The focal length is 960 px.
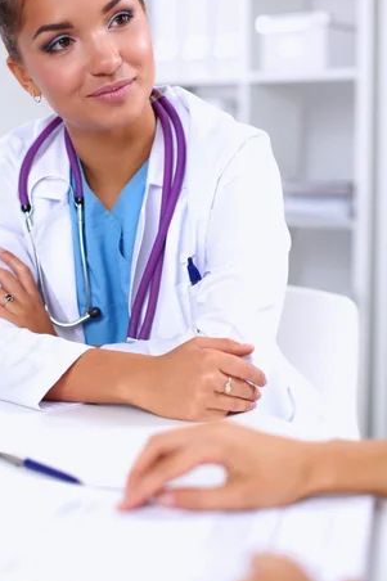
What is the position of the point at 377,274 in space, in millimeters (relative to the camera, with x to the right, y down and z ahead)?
(491, -43, 2568)

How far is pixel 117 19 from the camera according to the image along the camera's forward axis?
1237 millimetres

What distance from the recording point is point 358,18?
2508mm

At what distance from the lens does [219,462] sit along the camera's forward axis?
685 millimetres

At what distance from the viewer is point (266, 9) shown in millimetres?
2741

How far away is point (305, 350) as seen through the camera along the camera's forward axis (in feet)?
4.35

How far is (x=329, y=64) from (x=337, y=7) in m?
0.33

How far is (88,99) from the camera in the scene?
4.07 feet

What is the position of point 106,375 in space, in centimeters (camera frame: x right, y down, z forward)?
(-9, 9, 102)

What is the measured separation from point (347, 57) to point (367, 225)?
49 cm

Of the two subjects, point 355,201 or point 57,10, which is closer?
point 57,10

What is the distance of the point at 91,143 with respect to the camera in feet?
4.37

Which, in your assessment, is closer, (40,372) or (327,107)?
(40,372)

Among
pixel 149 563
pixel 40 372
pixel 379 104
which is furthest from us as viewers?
pixel 379 104

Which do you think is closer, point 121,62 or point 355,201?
point 121,62

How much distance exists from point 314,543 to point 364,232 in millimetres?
1981

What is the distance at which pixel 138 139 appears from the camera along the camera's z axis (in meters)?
1.34

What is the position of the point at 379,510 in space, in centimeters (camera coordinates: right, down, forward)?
(13, 15, 68)

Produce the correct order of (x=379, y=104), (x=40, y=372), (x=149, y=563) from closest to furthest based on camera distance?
(x=149, y=563), (x=40, y=372), (x=379, y=104)

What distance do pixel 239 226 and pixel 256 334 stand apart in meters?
0.14

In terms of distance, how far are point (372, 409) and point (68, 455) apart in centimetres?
192

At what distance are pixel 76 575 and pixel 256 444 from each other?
19 centimetres

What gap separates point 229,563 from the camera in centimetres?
58
